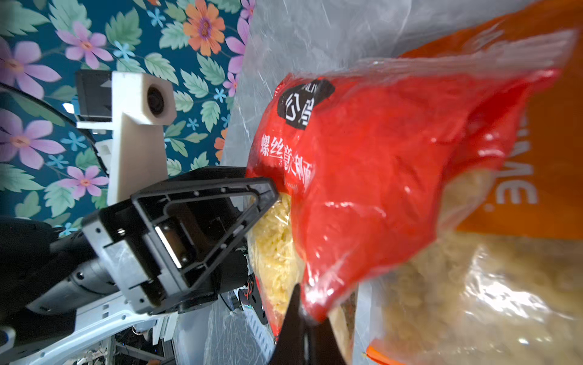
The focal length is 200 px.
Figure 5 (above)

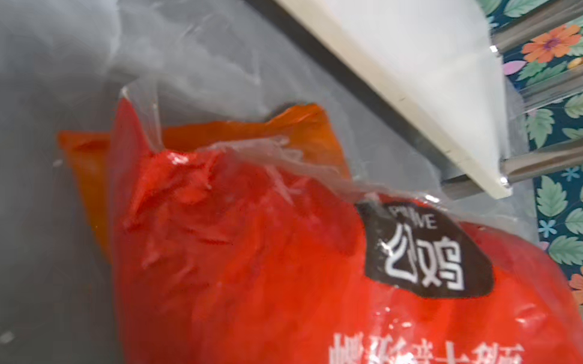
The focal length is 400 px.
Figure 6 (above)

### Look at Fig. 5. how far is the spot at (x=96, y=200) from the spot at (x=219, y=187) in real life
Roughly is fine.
About 547 millimeters.

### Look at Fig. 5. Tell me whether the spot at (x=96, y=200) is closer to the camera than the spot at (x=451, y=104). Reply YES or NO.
NO.

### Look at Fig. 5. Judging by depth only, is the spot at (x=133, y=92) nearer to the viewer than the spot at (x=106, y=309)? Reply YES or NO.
YES.

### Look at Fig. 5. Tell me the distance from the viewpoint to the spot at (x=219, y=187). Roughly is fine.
About 133 millimeters from the camera.

